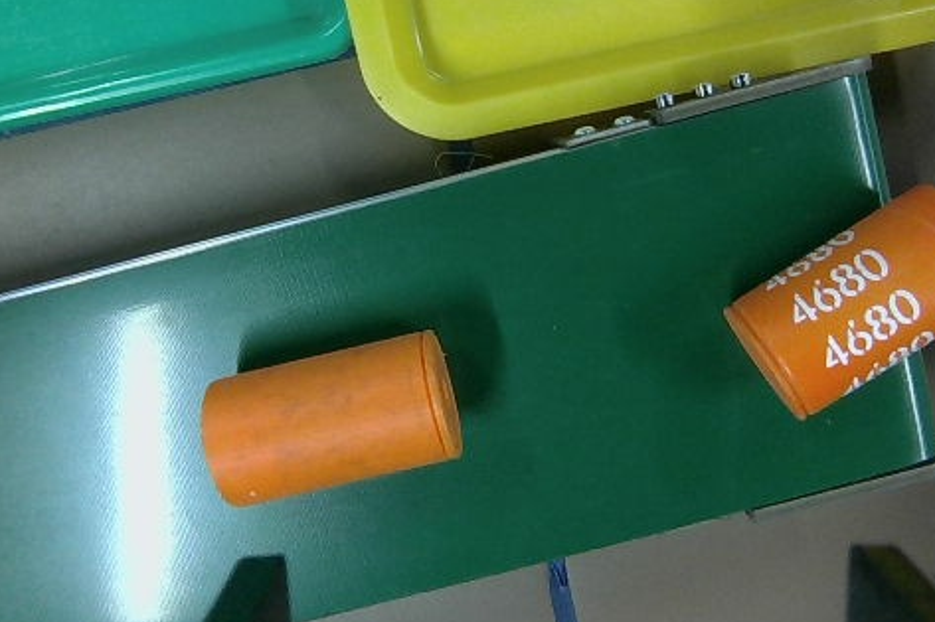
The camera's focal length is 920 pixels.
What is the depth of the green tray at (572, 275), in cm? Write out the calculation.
True size ≈ 15.0 cm
Edges: (316, 215), (411, 592)
Apparent size = √((411 − 316)² + (592 − 215)²) = 389 px
Distance from the camera = focal length × true size / apparent size = 920 × 15.0 / 389 = 35.5 cm
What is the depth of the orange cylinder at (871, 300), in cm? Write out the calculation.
True size ≈ 4.7 cm
Edges: (833, 240), (905, 355)
Apparent size = √((905 − 833)² + (355 − 240)²) = 136 px
Distance from the camera = focal length × true size / apparent size = 920 × 4.7 / 136 = 31.8 cm
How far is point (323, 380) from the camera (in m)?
0.321
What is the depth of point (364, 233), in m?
0.336
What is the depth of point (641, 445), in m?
0.348
